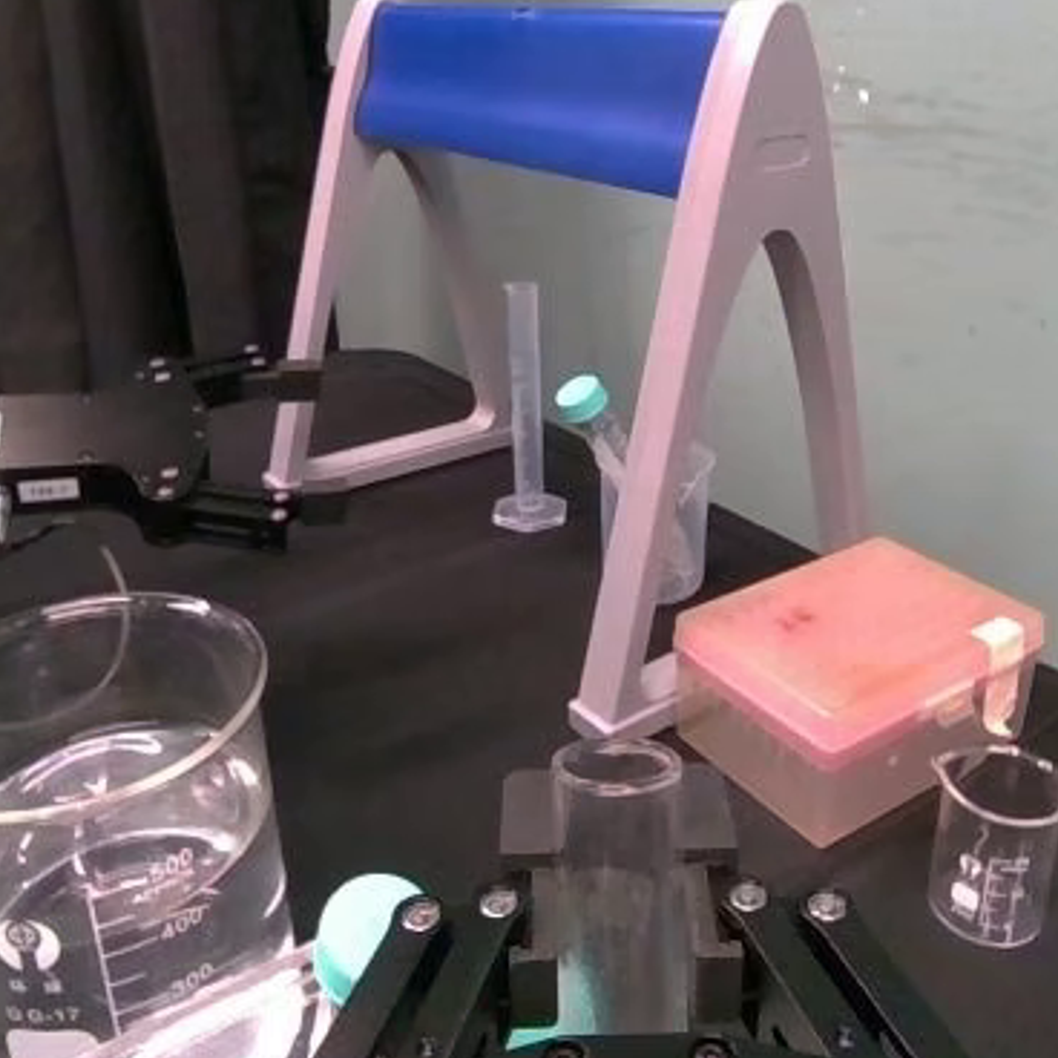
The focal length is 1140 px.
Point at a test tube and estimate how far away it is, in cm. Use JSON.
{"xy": [628, 978], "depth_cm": 14.8}
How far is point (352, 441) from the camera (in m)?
0.737
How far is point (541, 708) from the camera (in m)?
0.465
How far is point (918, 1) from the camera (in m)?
0.760
